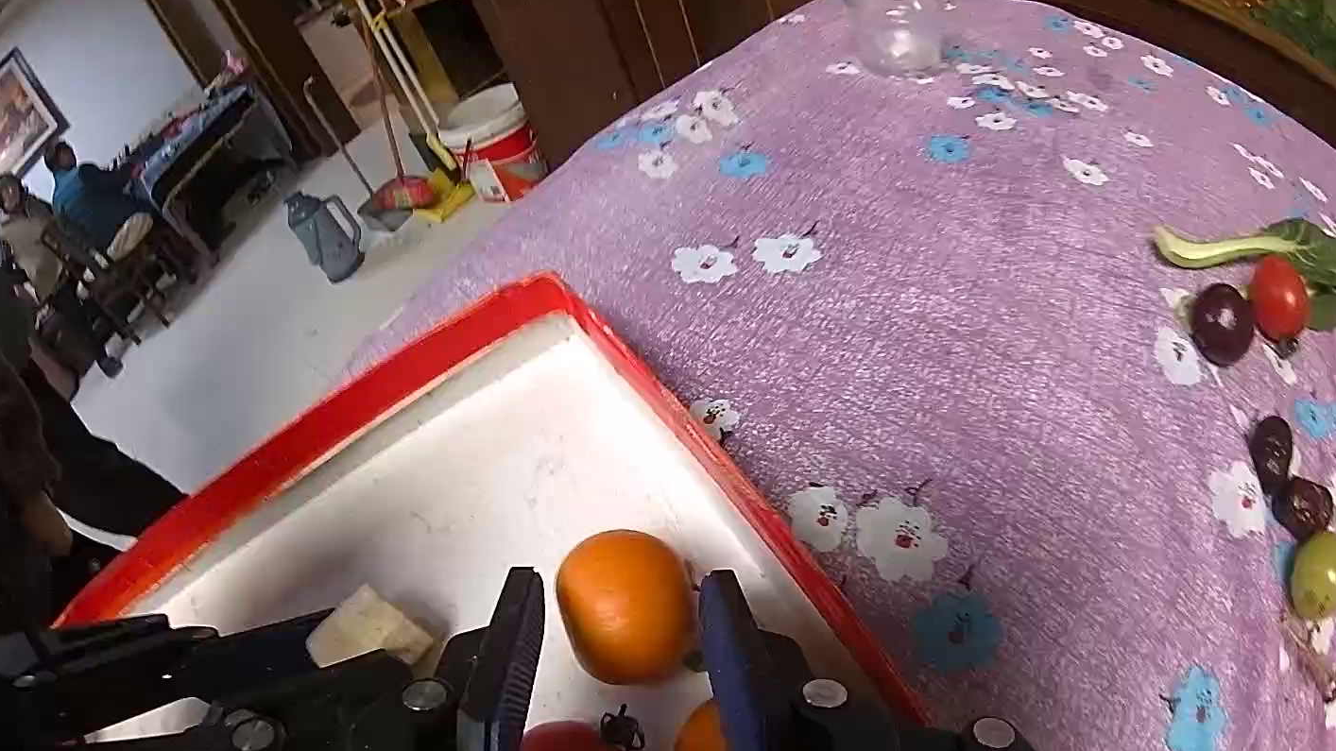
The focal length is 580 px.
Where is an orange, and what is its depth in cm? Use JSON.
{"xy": [624, 604], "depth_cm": 11.5}
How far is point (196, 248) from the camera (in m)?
2.595
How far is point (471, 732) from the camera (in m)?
0.072
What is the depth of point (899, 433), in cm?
15.5
